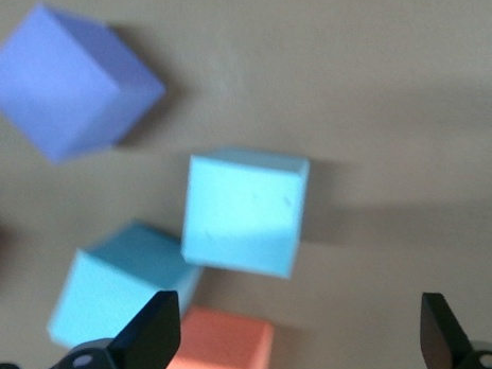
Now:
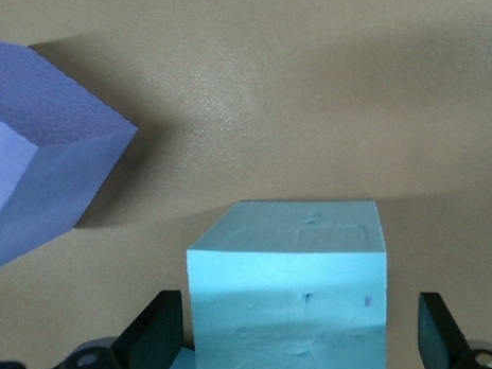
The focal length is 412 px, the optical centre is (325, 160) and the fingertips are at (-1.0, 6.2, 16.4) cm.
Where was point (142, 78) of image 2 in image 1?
[174, 57]
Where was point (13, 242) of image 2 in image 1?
[84, 143]
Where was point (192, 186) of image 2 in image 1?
[194, 130]
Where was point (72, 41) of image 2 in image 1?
[132, 25]
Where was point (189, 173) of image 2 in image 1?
[194, 122]
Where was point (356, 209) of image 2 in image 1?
[294, 159]
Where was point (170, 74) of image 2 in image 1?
[192, 58]
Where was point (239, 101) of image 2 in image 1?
[233, 82]
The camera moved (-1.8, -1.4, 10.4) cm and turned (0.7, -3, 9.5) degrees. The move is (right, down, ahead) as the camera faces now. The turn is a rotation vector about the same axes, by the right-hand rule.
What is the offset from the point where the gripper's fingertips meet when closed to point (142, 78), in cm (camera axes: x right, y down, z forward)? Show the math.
In image 1: (174, 57)
Lens distortion: small
Corrected for the turn = (174, 57) rotated by (-0.7, 3, -9.5) degrees = (184, 88)
Shift in x = 184 - 142 = 42 px
Pixels from centre = 184 - 325 = -141 px
Depth = (focal length × move right - pixels from centre × move ahead) / shift = (412 × (-1.8) - (-141) × 10.4) / 42 = (-741.6 - (-1466.4)) / 42 = 724.8 / 42 = 17.3 cm
Right of the camera = (x - centre x) × depth / focal length = (142 - 325) × 17.3 / 412 = -7.7 cm
Down from the camera = (y - centre y) × depth / focal length = (78 - 160) × 17.3 / 412 = -3.4 cm
From the fingertips = (right, down, depth) - fingertips = (-7.7, -3.4, 17.3) - (-1.0, 6.2, 16.4) = (-6.7, -9.6, 0.9) cm
Between the fingers? no
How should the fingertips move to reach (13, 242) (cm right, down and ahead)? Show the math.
In image 1: (84, 143)
Lens distortion: small
Corrected for the turn = (84, 143) rotated by (-0.7, 3, -9.5) degrees = (113, 186)
Shift in x = 113 - 13 = 100 px
Pixels from centre = 113 - 325 = -212 px
Depth = (focal length × move right - pixels from centre × move ahead) / shift = (412 × (-1.8) - (-212) × 10.4) / 100 = (-741.6 - (-2204.8)) / 100 = 1463.2 / 100 = 14.6 cm
Right of the camera = (x - centre x) × depth / focal length = (13 - 325) × 14.6 / 412 = -11.1 cm
Down from the camera = (y - centre y) × depth / focal length = (242 - 160) × 14.6 / 412 = 2.9 cm
From the fingertips = (right, down, depth) - fingertips = (-11.1, 2.9, 14.6) - (-1.0, 6.2, 16.4) = (-10.1, -3.3, -1.8) cm
Between the fingers? no
